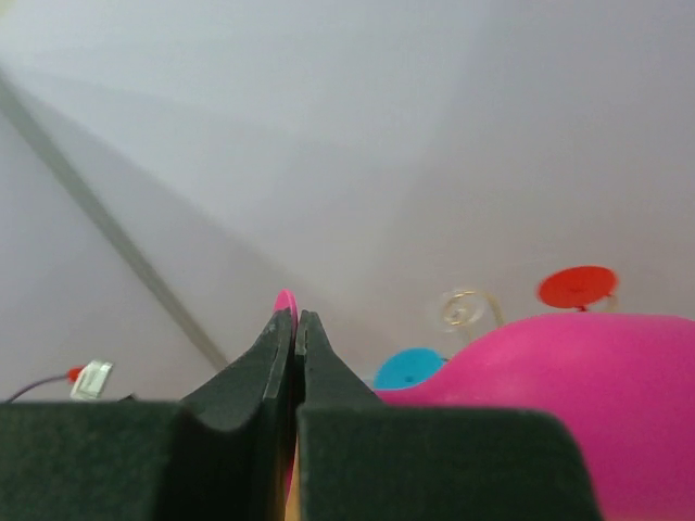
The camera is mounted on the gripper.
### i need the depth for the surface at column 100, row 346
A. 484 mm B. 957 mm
B. 957 mm

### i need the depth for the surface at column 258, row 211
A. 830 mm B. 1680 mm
A. 830 mm

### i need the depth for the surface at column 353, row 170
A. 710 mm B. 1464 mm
A. 710 mm

